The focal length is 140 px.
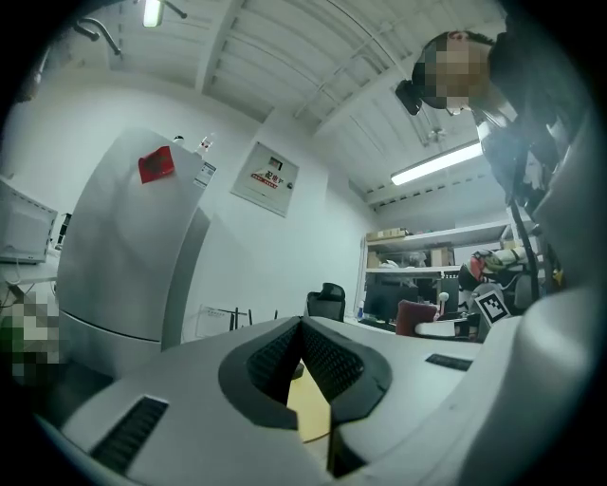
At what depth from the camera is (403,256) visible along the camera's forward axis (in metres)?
2.036

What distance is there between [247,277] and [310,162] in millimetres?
1302

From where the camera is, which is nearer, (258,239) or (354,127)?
(258,239)

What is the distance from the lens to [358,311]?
63.79 inches

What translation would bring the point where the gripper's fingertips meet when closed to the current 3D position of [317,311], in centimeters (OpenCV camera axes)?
(12.5, 56.7, 109.8)

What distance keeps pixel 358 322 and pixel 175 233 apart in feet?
5.595

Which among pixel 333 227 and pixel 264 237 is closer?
pixel 264 237

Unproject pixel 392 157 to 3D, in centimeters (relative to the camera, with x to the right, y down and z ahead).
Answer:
(126.4, -121.0, 164.7)

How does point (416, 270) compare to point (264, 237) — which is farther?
point (416, 270)

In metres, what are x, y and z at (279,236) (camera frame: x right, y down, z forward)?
(-0.183, -0.047, 1.118)

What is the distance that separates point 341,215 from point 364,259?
74.8cm

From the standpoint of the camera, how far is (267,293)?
100.6 centimetres

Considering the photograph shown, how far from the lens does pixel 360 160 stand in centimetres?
187.1

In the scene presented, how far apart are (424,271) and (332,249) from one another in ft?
3.847

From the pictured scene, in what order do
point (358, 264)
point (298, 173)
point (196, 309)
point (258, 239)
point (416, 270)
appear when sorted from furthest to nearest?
point (358, 264)
point (416, 270)
point (298, 173)
point (258, 239)
point (196, 309)

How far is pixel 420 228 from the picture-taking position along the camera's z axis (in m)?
2.072

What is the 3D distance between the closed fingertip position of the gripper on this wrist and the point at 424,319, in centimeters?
24.5

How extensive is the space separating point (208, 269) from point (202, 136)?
1200mm

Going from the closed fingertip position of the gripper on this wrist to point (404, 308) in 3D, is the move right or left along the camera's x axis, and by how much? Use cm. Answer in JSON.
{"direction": "right", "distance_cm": 18.5}

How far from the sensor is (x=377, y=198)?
2346mm

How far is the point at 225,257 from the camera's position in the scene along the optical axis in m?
0.866

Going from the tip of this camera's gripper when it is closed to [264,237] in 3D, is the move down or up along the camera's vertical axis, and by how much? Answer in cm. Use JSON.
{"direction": "up", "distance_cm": 9.1}

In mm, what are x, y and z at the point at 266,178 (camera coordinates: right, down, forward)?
(-291, -526, 1101)

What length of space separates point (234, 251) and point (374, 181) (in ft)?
7.830

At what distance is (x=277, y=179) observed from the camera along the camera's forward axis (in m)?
1.160

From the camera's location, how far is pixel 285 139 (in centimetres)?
127.0

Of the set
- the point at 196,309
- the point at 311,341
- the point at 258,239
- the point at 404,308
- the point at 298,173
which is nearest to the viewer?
the point at 311,341
